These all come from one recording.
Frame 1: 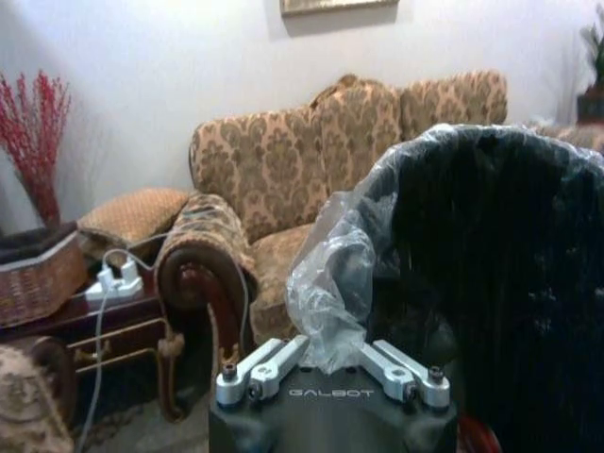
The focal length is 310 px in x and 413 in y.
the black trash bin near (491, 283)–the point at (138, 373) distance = 1.5 m
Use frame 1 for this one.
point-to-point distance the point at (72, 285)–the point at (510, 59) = 3.0 m
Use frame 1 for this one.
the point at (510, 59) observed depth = 2.4 m
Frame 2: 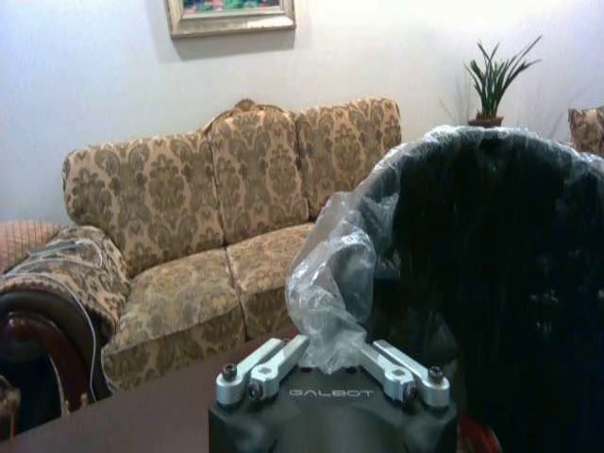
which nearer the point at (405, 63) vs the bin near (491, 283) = the bin near (491, 283)
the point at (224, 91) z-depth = 2.0 m
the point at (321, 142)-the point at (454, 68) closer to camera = the point at (321, 142)
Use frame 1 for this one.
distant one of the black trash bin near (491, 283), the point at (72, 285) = the point at (72, 285)
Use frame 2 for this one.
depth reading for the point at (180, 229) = 1.7 m
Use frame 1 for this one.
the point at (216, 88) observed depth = 1.9 m
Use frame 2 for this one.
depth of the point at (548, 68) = 3.0 m
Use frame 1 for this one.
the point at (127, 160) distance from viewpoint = 1.9 m
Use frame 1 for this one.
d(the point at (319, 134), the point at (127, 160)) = 1.2 m
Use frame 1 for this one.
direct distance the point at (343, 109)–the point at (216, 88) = 0.8 m
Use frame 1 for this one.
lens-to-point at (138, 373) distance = 1.4 m
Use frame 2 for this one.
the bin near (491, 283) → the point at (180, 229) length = 1.7 m
